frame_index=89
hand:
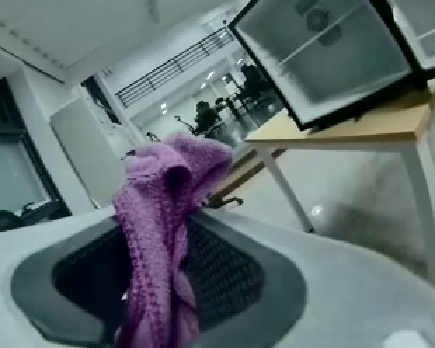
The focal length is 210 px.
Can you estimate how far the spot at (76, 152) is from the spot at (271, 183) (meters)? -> 2.01 m
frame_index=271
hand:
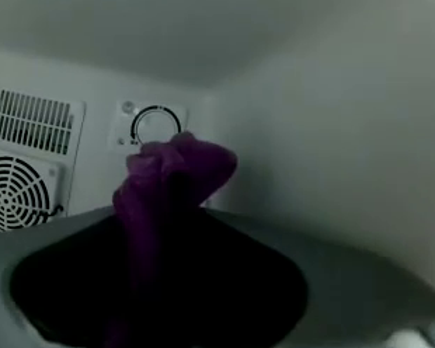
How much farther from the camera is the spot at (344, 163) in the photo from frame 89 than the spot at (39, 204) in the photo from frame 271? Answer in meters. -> 1.67 m
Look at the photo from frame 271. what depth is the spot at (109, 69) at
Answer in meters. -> 0.15 m
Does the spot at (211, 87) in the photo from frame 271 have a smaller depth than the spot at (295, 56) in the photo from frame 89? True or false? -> true
